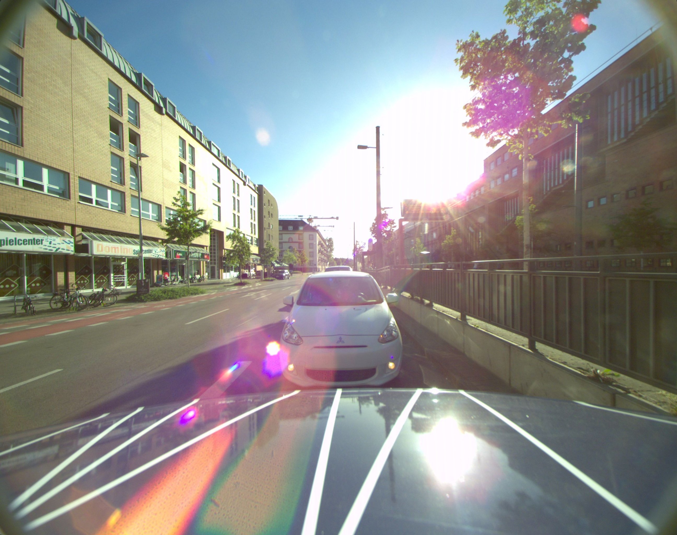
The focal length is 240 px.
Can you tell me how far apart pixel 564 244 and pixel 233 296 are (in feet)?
121

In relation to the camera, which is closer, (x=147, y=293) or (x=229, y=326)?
(x=229, y=326)

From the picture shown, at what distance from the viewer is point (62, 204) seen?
14.9 meters

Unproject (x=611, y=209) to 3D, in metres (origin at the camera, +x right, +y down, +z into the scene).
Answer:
(27.03, -5.99, 23.62)

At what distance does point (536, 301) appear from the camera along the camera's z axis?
242 cm

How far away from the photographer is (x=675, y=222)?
62.9 feet

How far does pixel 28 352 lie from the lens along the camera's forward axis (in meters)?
5.44

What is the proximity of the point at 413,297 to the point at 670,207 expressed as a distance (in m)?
28.8

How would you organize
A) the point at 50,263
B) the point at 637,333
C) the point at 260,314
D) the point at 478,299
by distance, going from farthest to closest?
the point at 50,263
the point at 260,314
the point at 478,299
the point at 637,333

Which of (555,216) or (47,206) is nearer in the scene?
(47,206)

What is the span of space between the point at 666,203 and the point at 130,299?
132 ft

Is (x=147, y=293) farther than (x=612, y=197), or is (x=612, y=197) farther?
(x=612, y=197)

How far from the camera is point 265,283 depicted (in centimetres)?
2979

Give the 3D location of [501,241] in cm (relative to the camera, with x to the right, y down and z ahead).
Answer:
(3089, -551, 4554)

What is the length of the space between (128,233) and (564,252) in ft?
149

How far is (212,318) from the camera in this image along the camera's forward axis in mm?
8740

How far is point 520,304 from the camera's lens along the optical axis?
263cm

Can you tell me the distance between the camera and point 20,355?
208 inches

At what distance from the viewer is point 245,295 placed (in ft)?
54.7

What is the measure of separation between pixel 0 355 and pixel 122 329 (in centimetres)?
234

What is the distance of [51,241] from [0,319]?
675cm

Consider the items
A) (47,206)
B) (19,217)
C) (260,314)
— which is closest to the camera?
(260,314)

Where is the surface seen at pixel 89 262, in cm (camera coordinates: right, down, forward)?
(-1833, -59, 1741)
